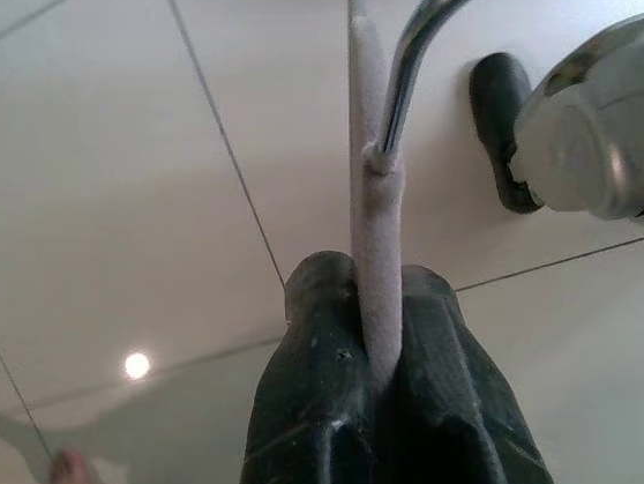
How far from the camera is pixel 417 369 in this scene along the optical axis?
0.062 metres

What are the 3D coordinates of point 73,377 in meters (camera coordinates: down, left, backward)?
(0.249, 0.458, -0.860)

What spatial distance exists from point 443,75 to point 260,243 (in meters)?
0.337

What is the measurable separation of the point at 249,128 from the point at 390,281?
0.600 m

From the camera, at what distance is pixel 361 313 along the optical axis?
0.068 m

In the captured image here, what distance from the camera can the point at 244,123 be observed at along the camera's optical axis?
0.637 meters

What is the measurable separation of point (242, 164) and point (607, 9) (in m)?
0.482

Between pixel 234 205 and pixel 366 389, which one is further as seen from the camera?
pixel 234 205

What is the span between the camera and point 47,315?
2.757 ft

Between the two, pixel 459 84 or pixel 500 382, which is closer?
pixel 500 382

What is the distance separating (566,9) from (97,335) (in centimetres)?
85.9

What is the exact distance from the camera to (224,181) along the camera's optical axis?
0.669 m

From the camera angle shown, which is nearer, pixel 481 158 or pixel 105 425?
pixel 481 158

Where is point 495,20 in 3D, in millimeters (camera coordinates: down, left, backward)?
(-264, -207, -548)

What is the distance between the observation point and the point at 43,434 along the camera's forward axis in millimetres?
907

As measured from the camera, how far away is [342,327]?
0.067 metres

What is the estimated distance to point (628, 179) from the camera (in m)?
0.221
